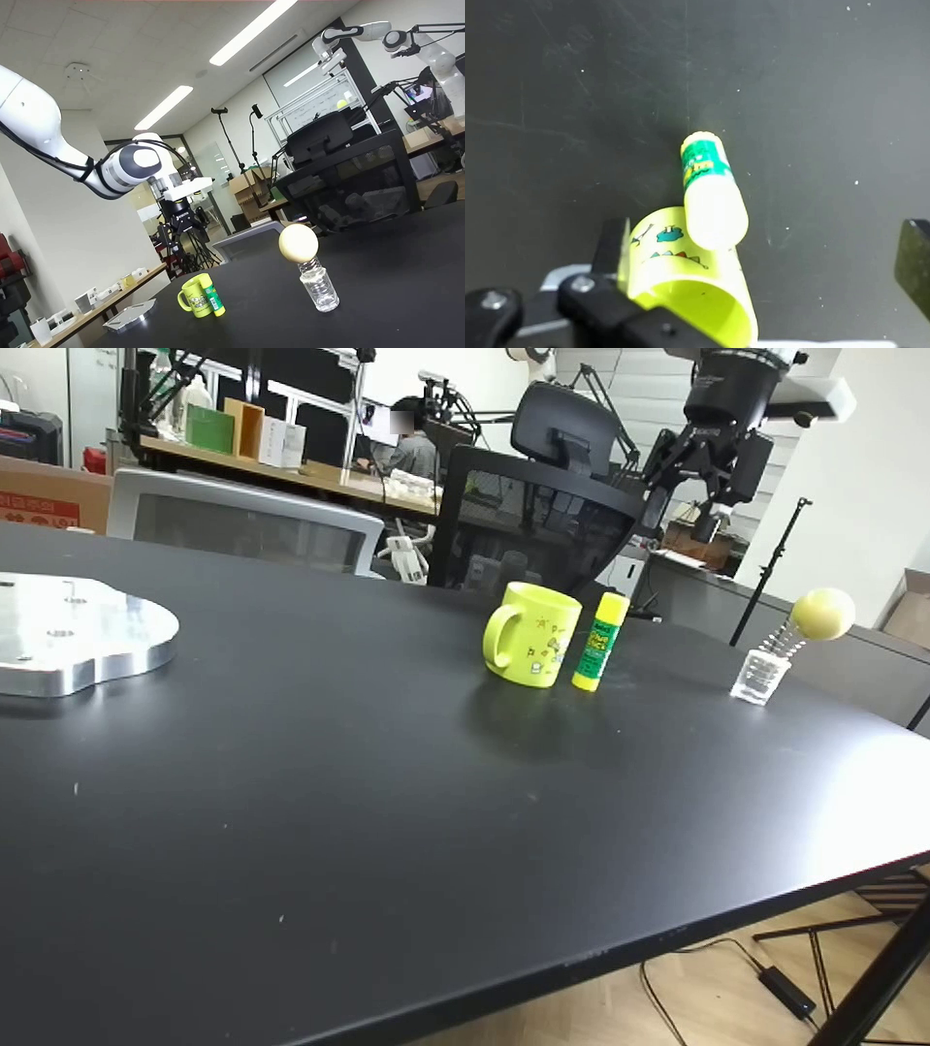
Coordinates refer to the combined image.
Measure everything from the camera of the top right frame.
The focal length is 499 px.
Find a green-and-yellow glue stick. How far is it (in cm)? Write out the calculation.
Pixel: (713, 196)
Opposite edges: (683, 194), (737, 185)
Apparent size = √((737 − 683)² + (194 − 185)²) = 55 px
Physical size ≈ 2.9 cm
Distance = focal length × physical size / apparent size = 499 × 2.9 / 55 = 26.3 cm
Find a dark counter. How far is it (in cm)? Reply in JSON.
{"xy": [847, 104], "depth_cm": 33.7}
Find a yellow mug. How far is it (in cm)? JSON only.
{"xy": [674, 253], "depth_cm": 29.5}
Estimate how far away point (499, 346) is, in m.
0.097
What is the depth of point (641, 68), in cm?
32.7
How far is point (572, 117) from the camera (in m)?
0.339
